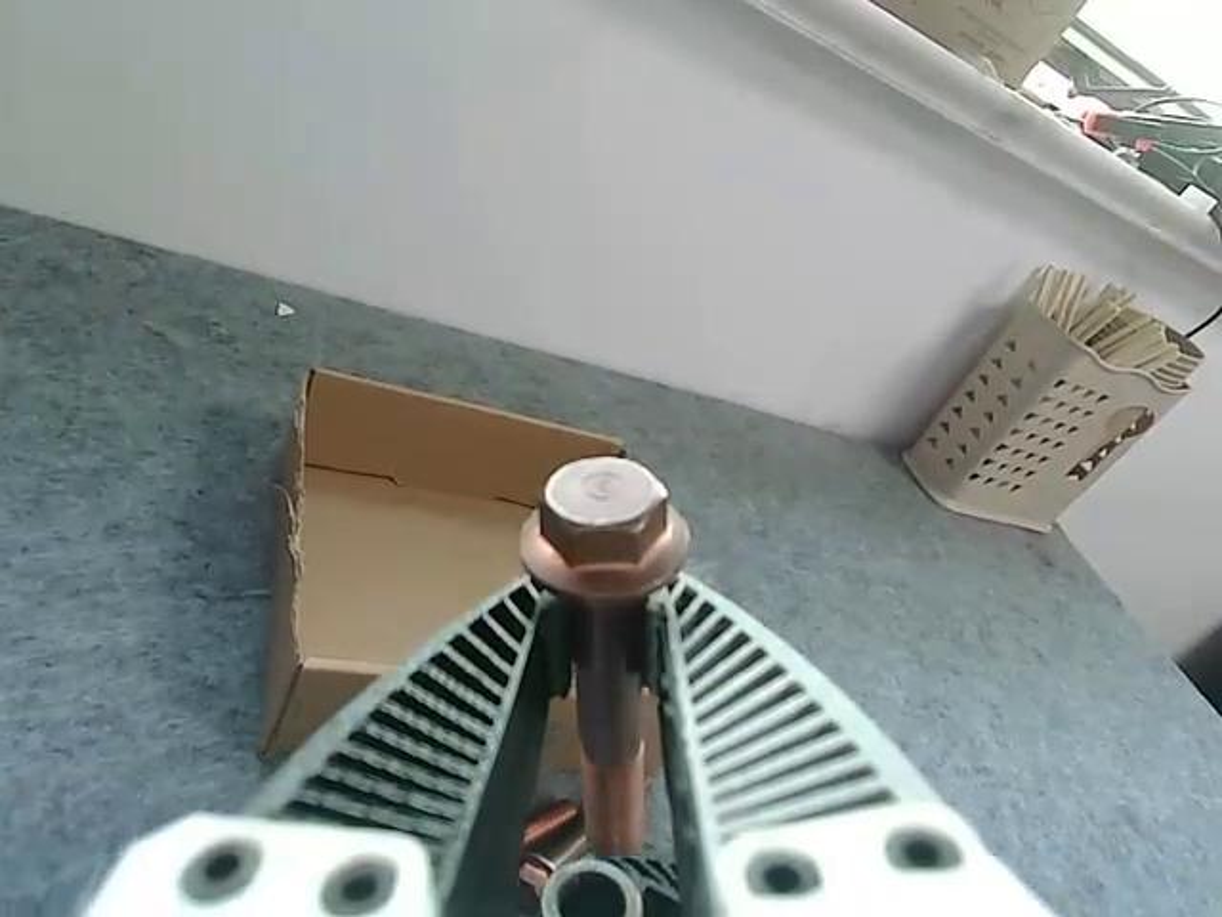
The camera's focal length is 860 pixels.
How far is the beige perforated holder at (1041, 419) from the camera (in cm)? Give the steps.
Real size ~ 15.6 cm
Opposite edges: (973, 515), (1097, 357)
Apparent size = sqrt((1097 - 973)**2 + (515 - 357)**2) = 201 px
Distance = focal length * real size / apparent size = 860 * 15.6 / 201 = 66.7 cm
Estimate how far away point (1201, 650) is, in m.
1.16
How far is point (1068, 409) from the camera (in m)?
0.64
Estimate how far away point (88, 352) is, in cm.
38.1
